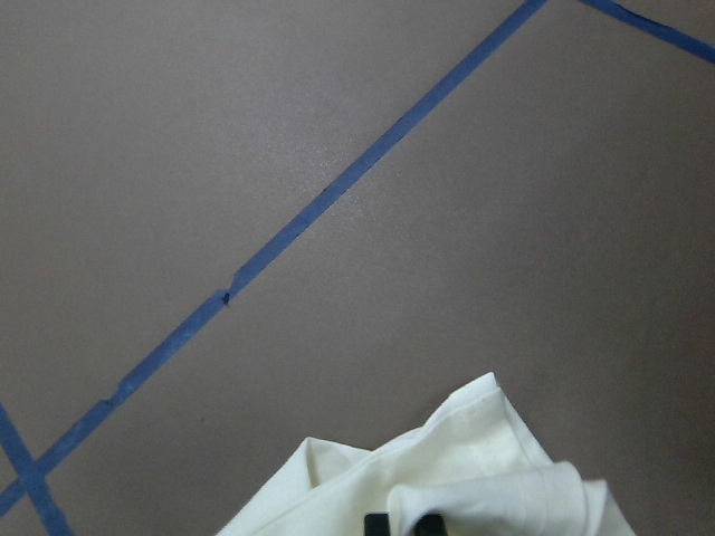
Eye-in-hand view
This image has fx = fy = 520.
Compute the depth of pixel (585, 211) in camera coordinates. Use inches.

Approx. 9.7 inches.

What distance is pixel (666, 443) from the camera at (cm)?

Approx. 20.2 centimetres.

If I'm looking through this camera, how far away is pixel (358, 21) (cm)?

Approx. 33.0 centimetres.

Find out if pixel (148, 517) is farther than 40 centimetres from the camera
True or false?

False.

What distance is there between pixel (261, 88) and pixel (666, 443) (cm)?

Approx. 28.3 centimetres.

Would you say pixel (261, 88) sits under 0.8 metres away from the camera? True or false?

True.

